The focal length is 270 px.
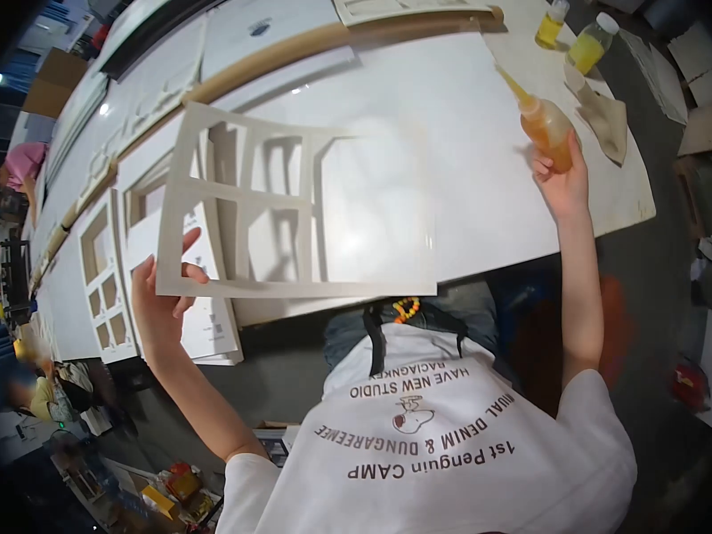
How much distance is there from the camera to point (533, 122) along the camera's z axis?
0.222 meters

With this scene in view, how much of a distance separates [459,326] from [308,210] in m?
0.286

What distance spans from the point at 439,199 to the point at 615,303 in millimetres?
801

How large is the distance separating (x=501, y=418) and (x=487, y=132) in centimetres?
38.0

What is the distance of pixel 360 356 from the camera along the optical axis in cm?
42.4

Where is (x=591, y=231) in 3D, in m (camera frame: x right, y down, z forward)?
(0.312, -0.048, 0.260)

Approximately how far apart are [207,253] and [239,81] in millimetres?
341

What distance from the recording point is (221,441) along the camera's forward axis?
28.9 centimetres

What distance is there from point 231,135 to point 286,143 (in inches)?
5.62

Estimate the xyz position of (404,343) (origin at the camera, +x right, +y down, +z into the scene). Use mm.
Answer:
(73, 118, 401)

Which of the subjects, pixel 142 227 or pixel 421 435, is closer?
pixel 421 435

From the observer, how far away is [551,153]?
242 mm

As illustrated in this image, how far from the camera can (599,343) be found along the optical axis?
0.850ft

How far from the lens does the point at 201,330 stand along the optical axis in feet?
1.199

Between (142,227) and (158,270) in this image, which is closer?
(158,270)

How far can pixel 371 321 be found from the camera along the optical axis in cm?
42.3

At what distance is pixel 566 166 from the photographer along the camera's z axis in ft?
0.815

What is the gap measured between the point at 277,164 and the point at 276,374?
122.6 centimetres

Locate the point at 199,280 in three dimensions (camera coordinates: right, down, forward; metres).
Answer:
(-0.161, 0.014, 0.247)

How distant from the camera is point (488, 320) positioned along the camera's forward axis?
42.5cm
